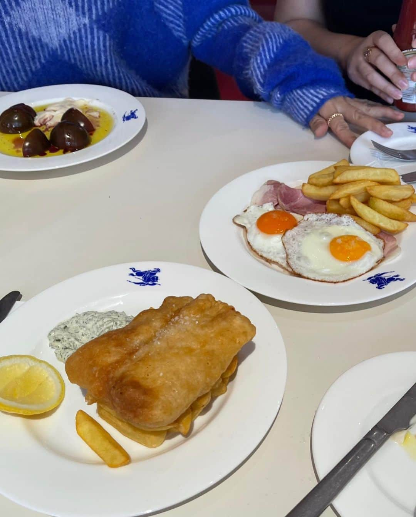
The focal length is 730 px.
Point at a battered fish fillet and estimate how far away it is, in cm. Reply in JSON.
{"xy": [161, 359], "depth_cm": 63.1}
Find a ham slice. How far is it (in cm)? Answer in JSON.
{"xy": [286, 198], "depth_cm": 85.6}
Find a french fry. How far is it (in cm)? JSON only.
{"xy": [132, 429], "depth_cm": 63.4}
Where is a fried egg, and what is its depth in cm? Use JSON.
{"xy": [331, 247], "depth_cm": 79.1}
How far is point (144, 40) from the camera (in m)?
1.148
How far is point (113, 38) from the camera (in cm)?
113.8
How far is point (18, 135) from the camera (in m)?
1.039
